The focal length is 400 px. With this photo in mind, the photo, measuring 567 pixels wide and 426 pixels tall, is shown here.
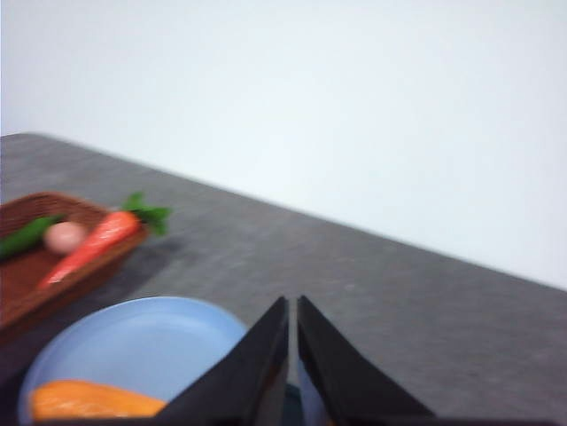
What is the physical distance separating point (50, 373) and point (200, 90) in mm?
552

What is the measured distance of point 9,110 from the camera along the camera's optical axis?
0.971 metres

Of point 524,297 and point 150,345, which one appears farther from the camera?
point 524,297

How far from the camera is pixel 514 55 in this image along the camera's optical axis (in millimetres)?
561

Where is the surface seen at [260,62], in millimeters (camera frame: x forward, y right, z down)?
(699, -52, -260)

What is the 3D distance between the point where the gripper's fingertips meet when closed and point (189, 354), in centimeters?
34.1

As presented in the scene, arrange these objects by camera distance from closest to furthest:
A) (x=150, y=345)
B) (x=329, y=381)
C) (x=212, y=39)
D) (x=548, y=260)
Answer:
(x=329, y=381) → (x=150, y=345) → (x=548, y=260) → (x=212, y=39)

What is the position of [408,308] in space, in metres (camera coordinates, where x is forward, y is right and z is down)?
(0.556, 0.164, 0.134)

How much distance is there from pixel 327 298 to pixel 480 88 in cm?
38.1

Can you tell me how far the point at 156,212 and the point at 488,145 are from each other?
1.638 feet

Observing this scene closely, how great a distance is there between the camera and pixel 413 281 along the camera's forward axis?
618 millimetres

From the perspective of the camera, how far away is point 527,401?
1.433 ft

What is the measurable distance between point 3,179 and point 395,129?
70.2cm

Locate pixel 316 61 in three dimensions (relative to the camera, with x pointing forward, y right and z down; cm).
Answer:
(66.4, 4.3, -24.9)

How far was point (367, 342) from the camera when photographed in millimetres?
485

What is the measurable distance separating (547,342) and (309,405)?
1.865 ft

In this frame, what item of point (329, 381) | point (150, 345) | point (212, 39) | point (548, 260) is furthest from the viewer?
point (212, 39)

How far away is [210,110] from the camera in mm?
771

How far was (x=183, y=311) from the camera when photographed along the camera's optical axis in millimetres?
456

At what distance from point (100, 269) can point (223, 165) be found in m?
0.382

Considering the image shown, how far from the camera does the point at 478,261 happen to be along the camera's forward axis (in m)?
0.693

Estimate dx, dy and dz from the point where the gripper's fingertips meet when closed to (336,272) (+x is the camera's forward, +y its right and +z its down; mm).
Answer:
(488, 69, 63)

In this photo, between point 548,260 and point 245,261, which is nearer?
point 245,261

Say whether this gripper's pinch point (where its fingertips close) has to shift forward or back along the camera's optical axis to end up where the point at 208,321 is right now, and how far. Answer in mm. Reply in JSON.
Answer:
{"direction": "forward", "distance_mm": 325}

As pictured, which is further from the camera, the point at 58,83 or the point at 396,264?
the point at 58,83

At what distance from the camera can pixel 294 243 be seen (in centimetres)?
67.1

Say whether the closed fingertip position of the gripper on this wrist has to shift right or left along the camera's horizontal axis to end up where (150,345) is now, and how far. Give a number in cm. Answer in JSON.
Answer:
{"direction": "left", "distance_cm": 15.0}
